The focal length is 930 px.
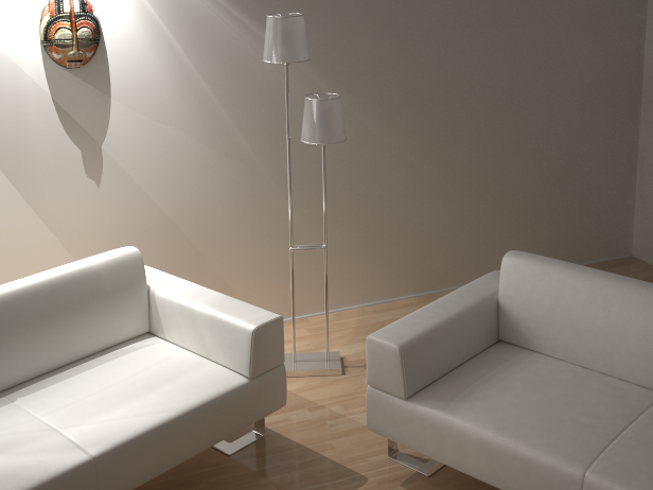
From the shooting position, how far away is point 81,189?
4.34 meters

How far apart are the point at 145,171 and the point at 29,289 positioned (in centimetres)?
105

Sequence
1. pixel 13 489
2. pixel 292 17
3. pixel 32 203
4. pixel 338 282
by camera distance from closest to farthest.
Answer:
pixel 13 489
pixel 292 17
pixel 32 203
pixel 338 282

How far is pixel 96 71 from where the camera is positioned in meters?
4.20

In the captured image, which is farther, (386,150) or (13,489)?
(386,150)

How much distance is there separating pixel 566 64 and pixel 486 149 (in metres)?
0.68

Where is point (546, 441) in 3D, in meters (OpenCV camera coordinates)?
(0.72, 0.64, 3.12)

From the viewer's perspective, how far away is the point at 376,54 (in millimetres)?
4720

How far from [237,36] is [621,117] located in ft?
8.00

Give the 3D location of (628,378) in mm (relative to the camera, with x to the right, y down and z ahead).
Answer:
(1102, 481, 3455)

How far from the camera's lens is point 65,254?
4.41 metres

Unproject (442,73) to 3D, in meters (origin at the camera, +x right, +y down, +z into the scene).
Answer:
(0.62, -0.92, 4.90)

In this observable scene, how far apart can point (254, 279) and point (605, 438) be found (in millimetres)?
2202

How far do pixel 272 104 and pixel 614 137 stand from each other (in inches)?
85.8

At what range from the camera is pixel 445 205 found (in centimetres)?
516

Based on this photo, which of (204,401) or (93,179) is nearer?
(204,401)

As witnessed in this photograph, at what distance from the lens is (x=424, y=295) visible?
5.28 m

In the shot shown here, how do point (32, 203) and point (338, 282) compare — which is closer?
point (32, 203)

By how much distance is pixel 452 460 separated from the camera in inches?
131

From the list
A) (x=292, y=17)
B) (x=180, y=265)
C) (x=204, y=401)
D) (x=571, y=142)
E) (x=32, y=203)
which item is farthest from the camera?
(x=571, y=142)

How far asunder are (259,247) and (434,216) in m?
1.02

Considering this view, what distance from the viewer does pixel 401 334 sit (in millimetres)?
3449

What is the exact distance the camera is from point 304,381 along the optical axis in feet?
14.3
